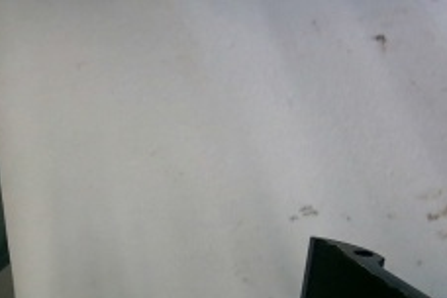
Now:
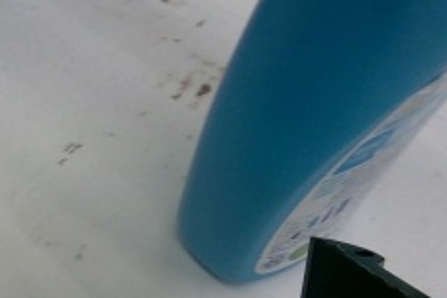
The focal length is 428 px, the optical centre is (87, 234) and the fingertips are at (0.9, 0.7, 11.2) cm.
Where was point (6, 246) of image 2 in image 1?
[214, 261]
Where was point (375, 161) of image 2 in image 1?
out of view
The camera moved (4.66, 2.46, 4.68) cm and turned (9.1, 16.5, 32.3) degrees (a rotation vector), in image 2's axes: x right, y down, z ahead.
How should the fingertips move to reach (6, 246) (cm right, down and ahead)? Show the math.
Match in image 1: (214, 261)
Lens distortion: small
With the camera's turn undone = (214, 261) rotated by (-9.1, -16.5, -32.3) degrees = (107, 288)
Disparity in x = 107 - 6 = 101 px
Pixels from centre = 107 - 87 = 20 px
Depth = (focal length * move right - pixels from centre * move ahead) / disparity = (428 * 4.66 - 20 * 4.68) / 101 = (1994.48 - 93.6) / 101 = 1900.88 / 101 = 18.8 cm
Right of the camera = (x - centre x) * depth / focal length = (6 - 87) * 18.8 / 428 = -3.6 cm
Down from the camera = (y - centre y) * depth / focal length = (246 - 234) * 18.8 / 428 = 0.5 cm
From the fingertips = (right, down, depth) - fingertips = (-3.6, 0.5, 18.8) - (0.9, 0.7, 11.2) = (-4.5, -0.2, 7.6) cm
Between the fingers? no
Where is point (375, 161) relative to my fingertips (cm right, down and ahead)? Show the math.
Match in image 1: out of view, so can't triangulate
Depth ~ 12.8 cm
Right of the camera = (x - centre x) * depth / focal length = (375 - 87) * 12.8 / 428 = 8.6 cm
Down from the camera = (y - centre y) * depth / focal length = (161 - 234) * 12.8 / 428 = -2.2 cm
From the fingertips = (right, down, depth) - fingertips = (8.6, -2.2, 12.8) - (0.9, 0.7, 11.2) = (7.7, -2.9, 1.6) cm
Between the fingers? no
